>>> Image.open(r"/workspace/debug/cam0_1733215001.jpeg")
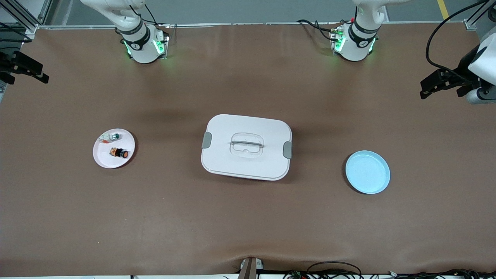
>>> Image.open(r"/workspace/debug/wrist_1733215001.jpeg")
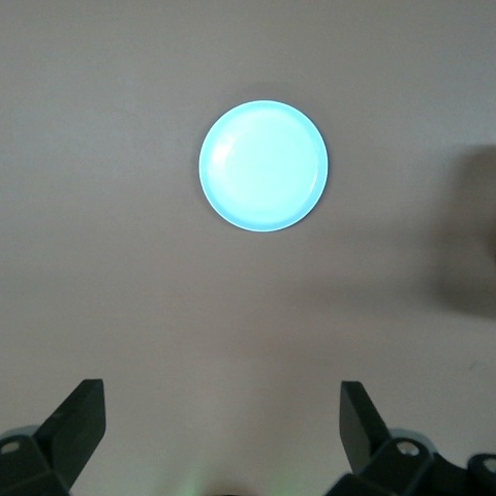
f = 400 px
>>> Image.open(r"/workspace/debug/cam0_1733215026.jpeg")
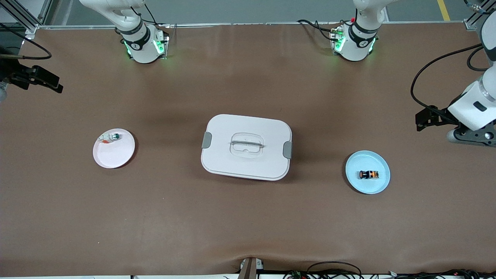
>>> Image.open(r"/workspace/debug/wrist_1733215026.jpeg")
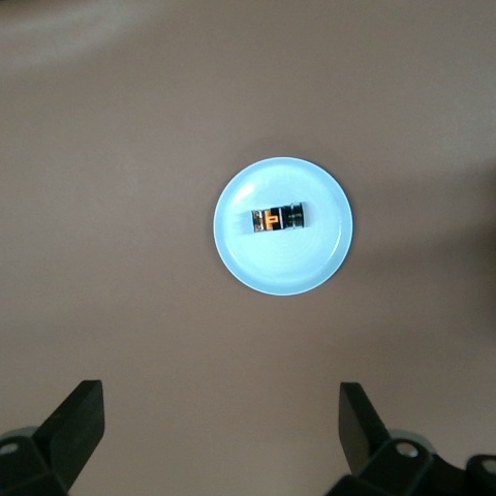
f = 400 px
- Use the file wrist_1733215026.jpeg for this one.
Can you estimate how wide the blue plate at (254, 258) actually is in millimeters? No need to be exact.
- About 187mm
